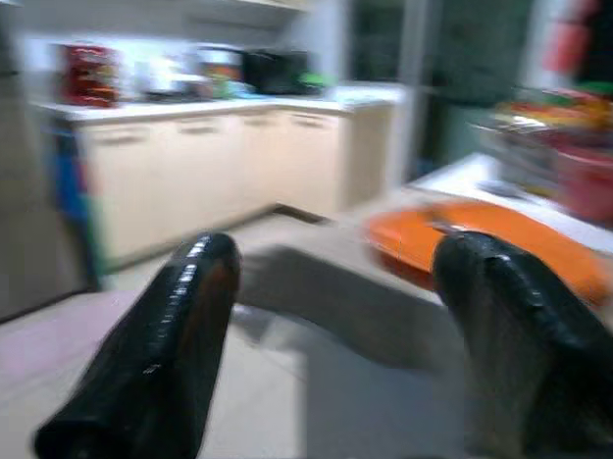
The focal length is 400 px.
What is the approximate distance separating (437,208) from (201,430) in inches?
19.75

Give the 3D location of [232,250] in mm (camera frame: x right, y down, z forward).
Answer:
(-18, 5, 94)

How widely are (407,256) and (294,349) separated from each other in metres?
0.175

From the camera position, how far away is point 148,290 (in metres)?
0.072

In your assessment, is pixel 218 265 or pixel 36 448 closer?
pixel 36 448

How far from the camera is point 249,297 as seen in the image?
0.481 metres

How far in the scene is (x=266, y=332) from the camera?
486 mm

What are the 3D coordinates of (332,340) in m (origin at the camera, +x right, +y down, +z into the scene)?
(0.027, 0.115, 0.409)

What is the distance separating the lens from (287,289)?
43.5 centimetres

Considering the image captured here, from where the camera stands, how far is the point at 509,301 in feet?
0.228

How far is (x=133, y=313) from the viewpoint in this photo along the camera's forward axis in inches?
2.59

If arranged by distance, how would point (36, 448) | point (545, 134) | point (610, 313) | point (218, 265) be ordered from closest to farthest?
point (36, 448) < point (218, 265) < point (610, 313) < point (545, 134)

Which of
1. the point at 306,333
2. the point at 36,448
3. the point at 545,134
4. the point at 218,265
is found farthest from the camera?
the point at 545,134

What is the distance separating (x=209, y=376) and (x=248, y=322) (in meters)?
0.435

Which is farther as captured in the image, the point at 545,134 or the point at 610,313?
the point at 545,134

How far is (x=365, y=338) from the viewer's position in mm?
373

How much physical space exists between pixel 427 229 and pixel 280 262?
0.181 metres

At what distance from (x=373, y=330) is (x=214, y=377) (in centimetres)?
30.0

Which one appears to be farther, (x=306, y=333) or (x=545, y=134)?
(x=545, y=134)

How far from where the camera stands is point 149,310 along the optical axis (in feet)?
0.216

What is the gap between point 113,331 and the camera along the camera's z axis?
0.209ft

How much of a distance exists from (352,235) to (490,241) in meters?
0.391

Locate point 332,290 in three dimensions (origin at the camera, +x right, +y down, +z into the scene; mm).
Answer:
(25, 60, 388)
